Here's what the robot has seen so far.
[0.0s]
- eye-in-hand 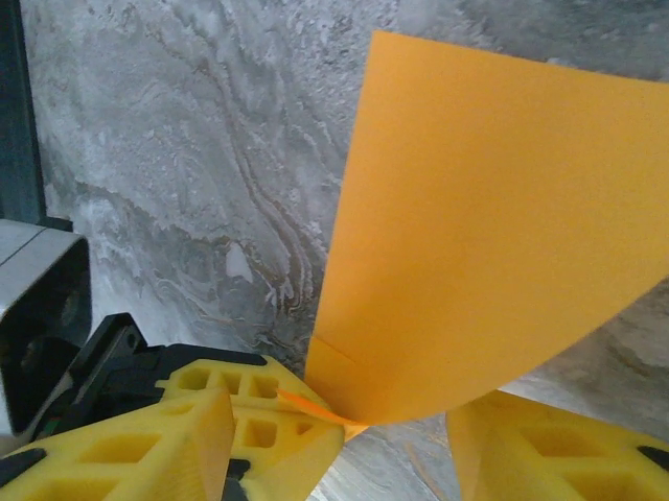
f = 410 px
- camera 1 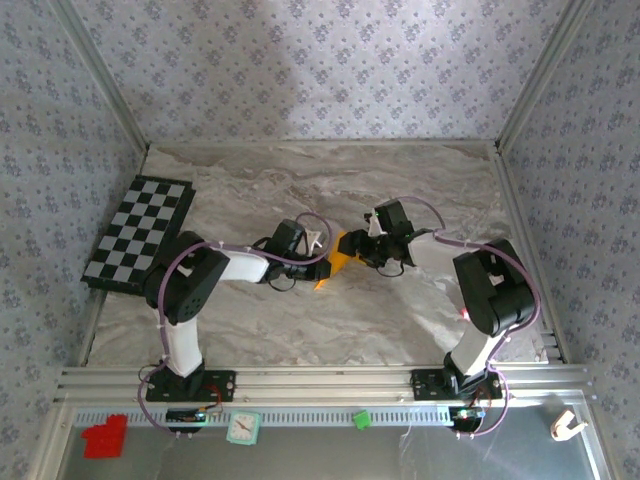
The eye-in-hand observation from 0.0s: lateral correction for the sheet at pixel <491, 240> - Right
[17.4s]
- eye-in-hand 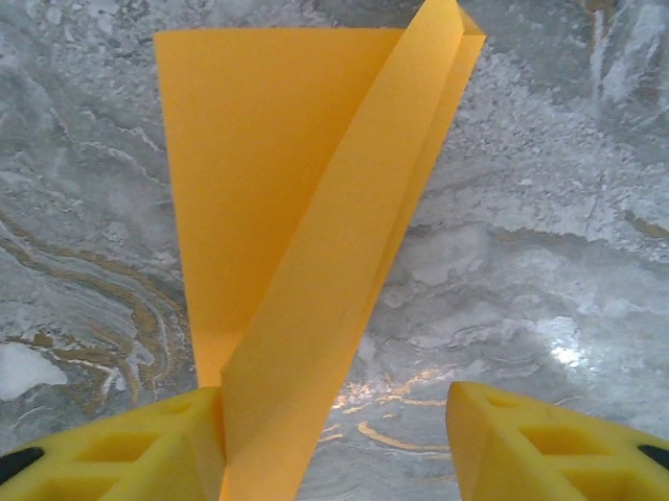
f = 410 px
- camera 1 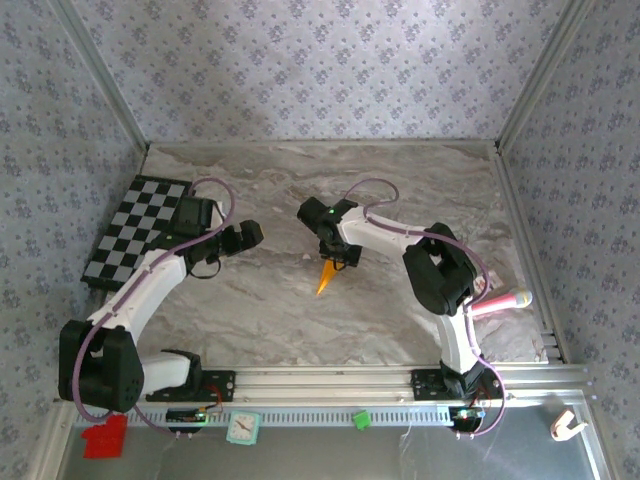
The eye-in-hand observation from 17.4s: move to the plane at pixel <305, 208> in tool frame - Left 0.9 centimeters / up 3.4 centimeters / forward 3.7 centimeters
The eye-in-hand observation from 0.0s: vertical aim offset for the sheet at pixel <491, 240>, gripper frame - Up 3.2 centimeters
